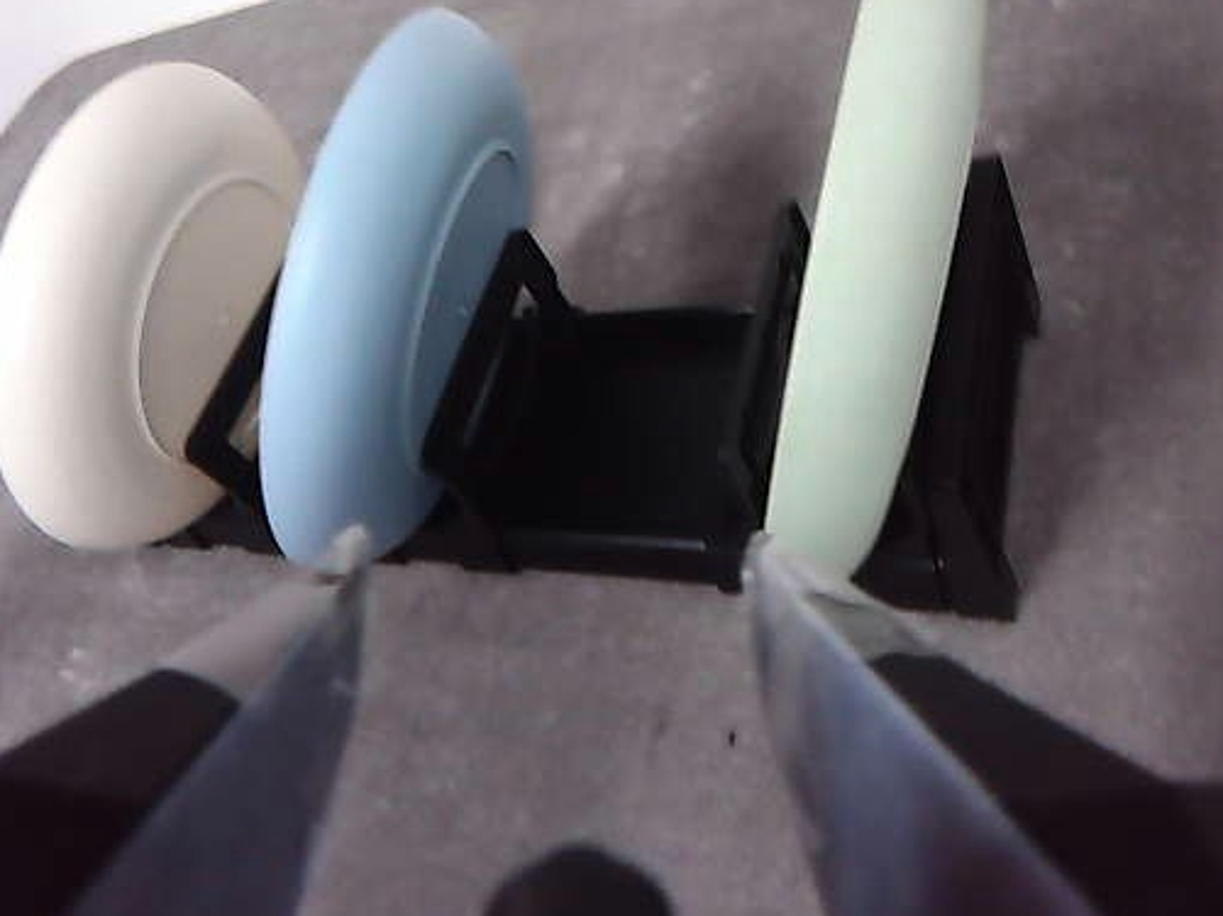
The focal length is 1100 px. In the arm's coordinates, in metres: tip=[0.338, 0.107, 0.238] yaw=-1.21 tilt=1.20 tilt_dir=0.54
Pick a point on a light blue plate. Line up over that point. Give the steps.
Light blue plate: at (421, 186)
Spot straight below the gripper: below the image
Gap right in the image ≈ -0.067 m
Gap up in the image ≈ 0.179 m
Image right, in the arm's axes = (cos(yaw), sin(yaw)) = (cos(-1.21), sin(-1.21)) = (0.353, -0.936)
Image up, in the arm's axes = (-sin(yaw), cos(yaw)) = (0.936, 0.353)
Move = gap right × image right + gap up × image up = -0.067 × (0.353, -0.936) + 0.179 × (0.936, 0.353) = (0.144, 0.126) m
Target = tip + move = (0.338, 0.107) + (0.144, 0.126) = (0.482, 0.233) m
Distance to move = √(0.144² + 0.126²) = 0.191 m
Already lined up (within 0.02 m)? 0.191 ≥ 0.02, so no
